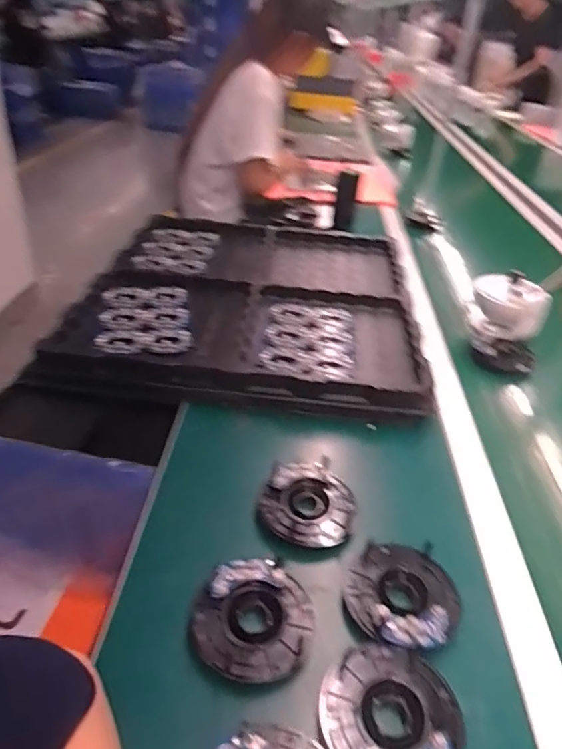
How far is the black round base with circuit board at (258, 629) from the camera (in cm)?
42.7
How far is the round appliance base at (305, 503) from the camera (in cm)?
54.1
